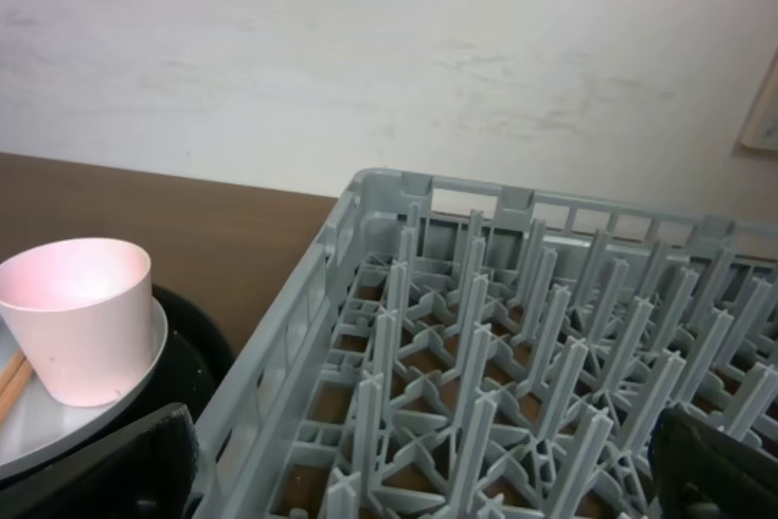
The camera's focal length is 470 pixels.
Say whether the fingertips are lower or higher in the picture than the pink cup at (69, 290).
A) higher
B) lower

B

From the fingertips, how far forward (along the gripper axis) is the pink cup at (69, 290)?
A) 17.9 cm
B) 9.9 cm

A

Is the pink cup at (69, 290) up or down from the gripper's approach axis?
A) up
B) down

B

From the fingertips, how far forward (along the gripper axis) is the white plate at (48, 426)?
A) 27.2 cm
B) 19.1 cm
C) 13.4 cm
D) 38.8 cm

C

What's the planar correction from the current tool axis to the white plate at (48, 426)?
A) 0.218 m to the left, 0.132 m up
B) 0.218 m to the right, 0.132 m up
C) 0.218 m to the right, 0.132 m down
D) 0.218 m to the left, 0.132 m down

D

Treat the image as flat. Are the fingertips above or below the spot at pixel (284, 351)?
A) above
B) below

B

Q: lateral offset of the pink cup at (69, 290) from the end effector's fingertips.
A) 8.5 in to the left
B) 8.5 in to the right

A

